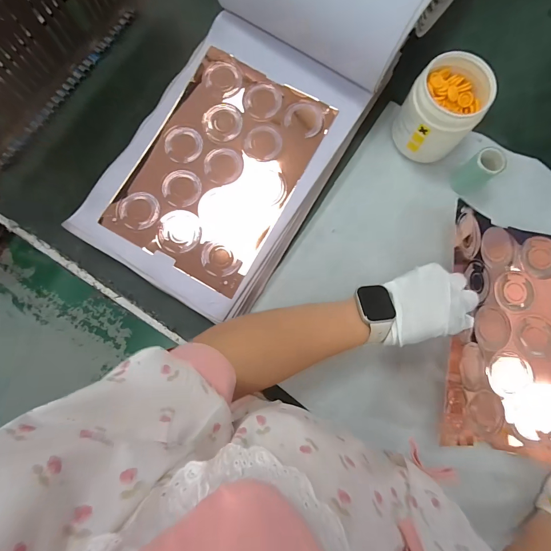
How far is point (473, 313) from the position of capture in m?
0.431

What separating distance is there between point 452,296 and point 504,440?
0.236m

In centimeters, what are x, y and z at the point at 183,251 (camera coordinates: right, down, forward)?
(-12.3, -3.3, 42.8)

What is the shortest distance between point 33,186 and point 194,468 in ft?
1.721

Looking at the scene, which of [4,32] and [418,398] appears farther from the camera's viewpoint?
[4,32]

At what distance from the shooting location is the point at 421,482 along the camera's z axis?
23.2cm

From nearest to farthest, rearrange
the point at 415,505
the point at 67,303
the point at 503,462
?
the point at 415,505 < the point at 503,462 < the point at 67,303

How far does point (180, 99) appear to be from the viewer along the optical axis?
455 mm

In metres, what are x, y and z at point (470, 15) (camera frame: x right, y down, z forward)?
(0.321, -0.428, 0.524)

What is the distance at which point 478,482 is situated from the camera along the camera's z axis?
394 mm

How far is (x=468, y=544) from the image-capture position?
0.663ft

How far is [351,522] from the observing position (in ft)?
0.539

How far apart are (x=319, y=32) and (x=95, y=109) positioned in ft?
1.197

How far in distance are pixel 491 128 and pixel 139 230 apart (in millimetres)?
559

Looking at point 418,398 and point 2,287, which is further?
point 2,287

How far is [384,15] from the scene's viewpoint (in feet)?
1.499

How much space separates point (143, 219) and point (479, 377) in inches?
19.48

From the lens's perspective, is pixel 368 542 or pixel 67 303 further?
pixel 67 303

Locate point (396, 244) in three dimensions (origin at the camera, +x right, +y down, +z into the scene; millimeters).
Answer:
(171, -43, 449)

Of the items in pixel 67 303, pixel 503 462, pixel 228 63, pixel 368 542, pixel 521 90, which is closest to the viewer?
pixel 368 542

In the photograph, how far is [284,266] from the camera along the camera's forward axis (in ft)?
1.491

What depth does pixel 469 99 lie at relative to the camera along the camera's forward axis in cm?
42.1

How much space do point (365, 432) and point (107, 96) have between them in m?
0.631
